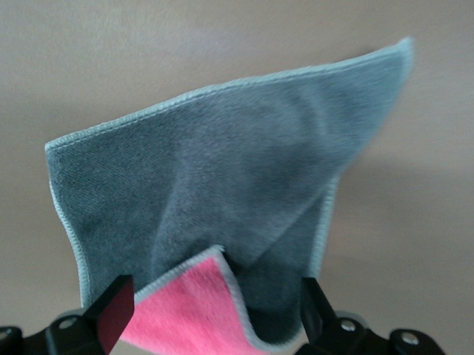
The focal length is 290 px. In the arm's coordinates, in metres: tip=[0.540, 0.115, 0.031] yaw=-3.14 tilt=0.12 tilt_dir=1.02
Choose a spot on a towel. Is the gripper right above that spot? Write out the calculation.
Towel: pixel (200, 194)
Spot straight below the gripper: (221, 276)
Gap right in the image: about -0.015 m
Gap up in the image: about 0.044 m
Image right, in the arm's axes = (cos(yaw), sin(yaw)) = (cos(-3.14), sin(-3.14)) = (-1.000, -0.002)
Image up, in the arm's axes = (-sin(yaw), cos(yaw)) = (0.002, -1.000)
Move = gap right * image right + gap up * image up = -0.015 * (-1.000, -0.002) + 0.044 * (0.002, -1.000) = (0.015, -0.044) m
New position = tip + move = (0.540, 0.115) + (0.015, -0.044) = (0.555, 0.071) m
Length of the move = sqrt(0.015^2 + (-0.044)^2) = 0.046 m
Lined up (within 0.02 m)? 0.046 >= 0.02, so no
